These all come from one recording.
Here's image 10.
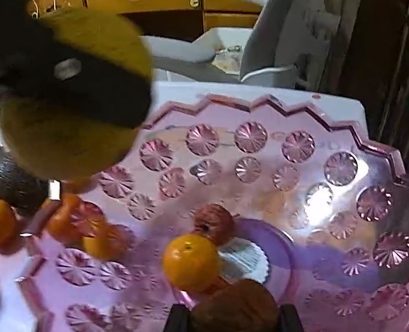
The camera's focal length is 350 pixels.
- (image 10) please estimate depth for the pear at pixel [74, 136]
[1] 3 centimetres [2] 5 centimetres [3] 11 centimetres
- [3]
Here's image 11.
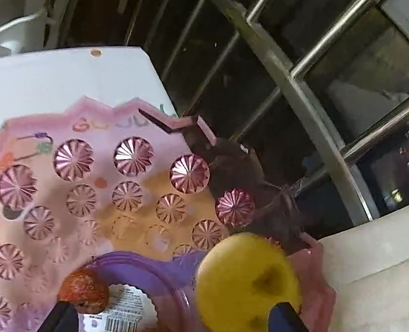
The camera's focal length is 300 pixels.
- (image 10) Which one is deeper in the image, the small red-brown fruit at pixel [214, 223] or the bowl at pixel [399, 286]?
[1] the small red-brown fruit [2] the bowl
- [1]
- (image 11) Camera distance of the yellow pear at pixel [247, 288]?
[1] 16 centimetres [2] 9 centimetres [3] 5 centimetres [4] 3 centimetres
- [1]
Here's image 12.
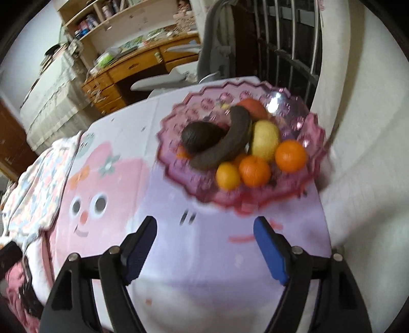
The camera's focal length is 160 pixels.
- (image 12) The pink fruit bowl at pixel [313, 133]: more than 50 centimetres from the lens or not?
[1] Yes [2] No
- [2]
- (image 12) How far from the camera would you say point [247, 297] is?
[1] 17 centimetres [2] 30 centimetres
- [1]
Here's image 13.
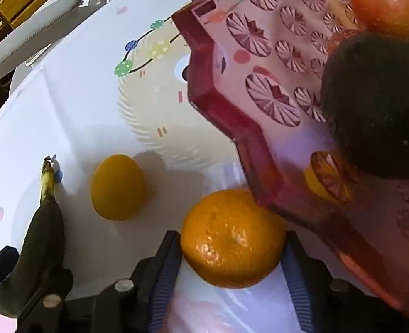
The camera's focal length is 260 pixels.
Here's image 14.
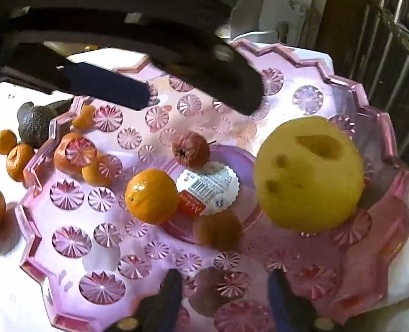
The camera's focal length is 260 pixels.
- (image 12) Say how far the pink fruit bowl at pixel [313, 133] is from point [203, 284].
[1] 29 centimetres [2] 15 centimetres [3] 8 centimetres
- [1]
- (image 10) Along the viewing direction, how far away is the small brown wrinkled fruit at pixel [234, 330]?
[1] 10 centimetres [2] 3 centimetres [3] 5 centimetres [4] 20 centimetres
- [1]
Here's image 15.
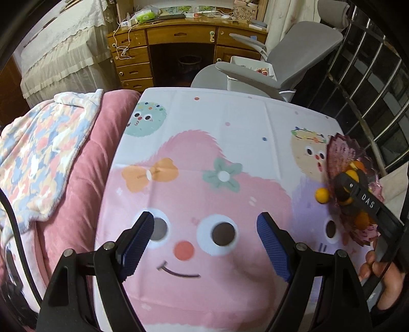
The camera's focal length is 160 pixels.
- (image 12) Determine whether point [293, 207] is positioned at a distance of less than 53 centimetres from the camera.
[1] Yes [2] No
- [1]
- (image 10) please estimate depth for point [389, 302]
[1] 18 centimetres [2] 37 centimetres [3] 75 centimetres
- [1]
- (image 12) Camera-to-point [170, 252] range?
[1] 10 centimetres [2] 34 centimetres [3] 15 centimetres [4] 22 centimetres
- [4]
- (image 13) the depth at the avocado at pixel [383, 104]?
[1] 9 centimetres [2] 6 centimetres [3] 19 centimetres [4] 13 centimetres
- [2]
